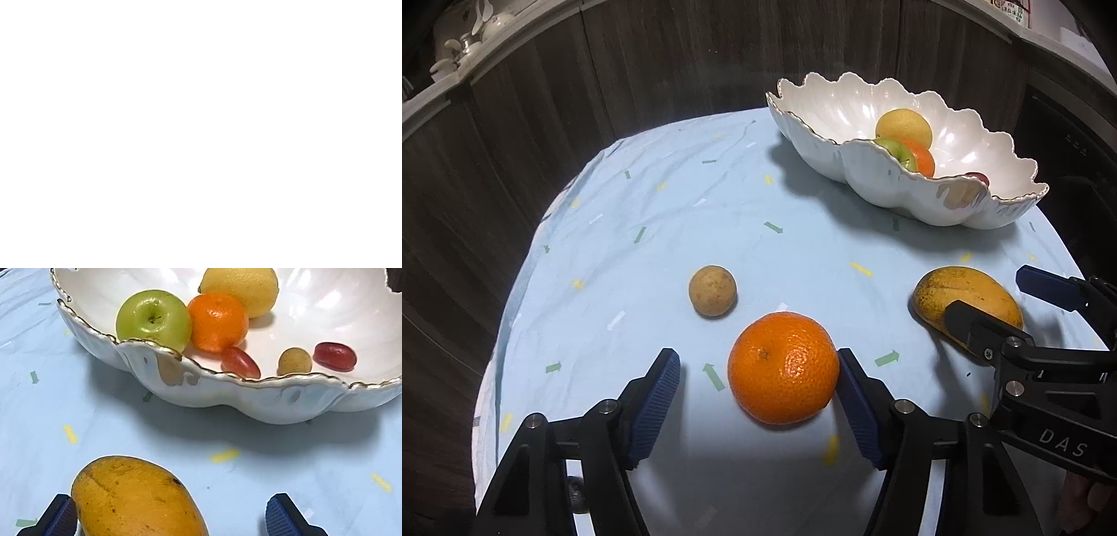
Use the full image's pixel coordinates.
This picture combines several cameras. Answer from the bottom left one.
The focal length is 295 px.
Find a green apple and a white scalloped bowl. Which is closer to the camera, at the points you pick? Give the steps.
Green apple: pixel (154, 320), depth ≈ 16.6 cm
White scalloped bowl: pixel (261, 394), depth ≈ 11.3 cm
Compare the depths: 11.3 < 16.6
Closer: white scalloped bowl
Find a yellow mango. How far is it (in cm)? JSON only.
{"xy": [142, 528], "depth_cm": 10.3}
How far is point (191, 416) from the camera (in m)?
0.177
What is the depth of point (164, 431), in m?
0.171
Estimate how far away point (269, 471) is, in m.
0.150
